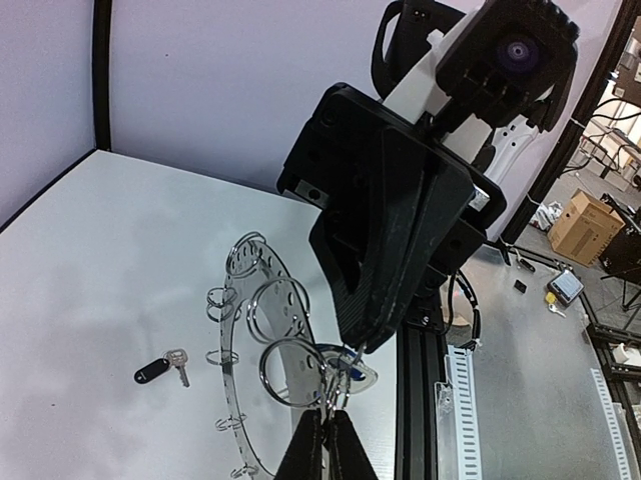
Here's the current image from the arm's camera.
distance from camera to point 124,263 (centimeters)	47.3
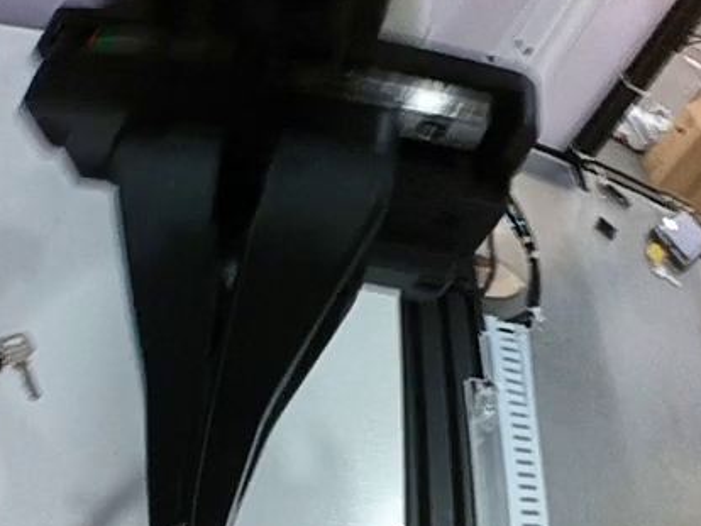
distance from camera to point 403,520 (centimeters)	37.6
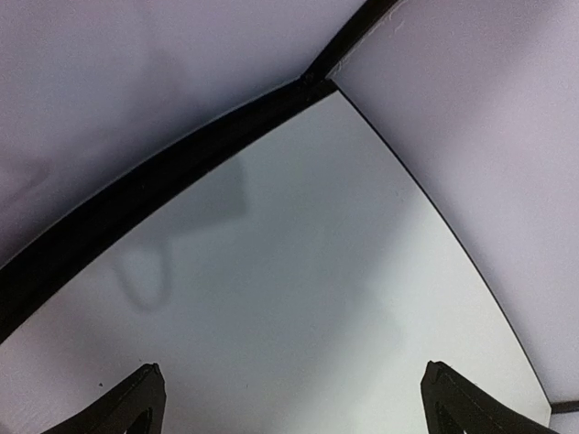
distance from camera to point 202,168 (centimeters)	32.6
